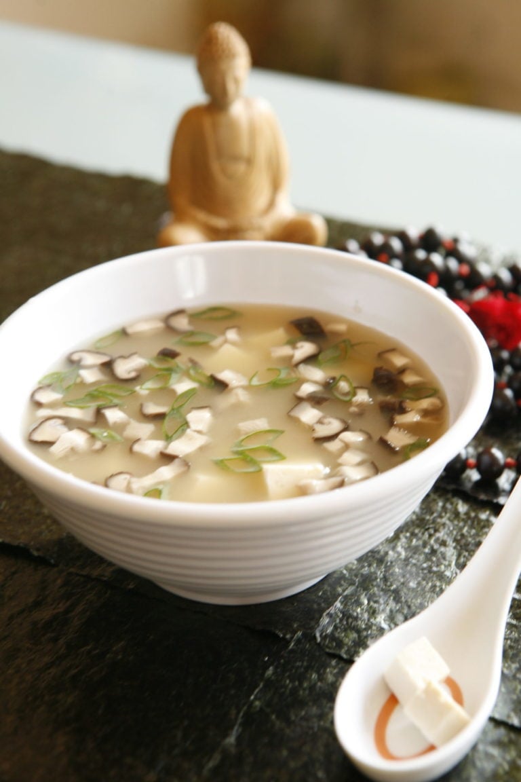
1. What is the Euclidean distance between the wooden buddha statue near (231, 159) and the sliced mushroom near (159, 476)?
About 21.1 centimeters apart.
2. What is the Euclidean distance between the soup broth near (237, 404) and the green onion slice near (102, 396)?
About 3.9 centimeters apart.
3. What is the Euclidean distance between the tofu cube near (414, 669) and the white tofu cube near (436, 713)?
About 1.4 centimeters apart.
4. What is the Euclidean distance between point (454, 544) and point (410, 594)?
About 2.8 centimeters apart.
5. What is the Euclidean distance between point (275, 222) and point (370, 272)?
About 14.1 centimeters apart.
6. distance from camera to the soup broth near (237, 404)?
39.4 centimeters from the camera.
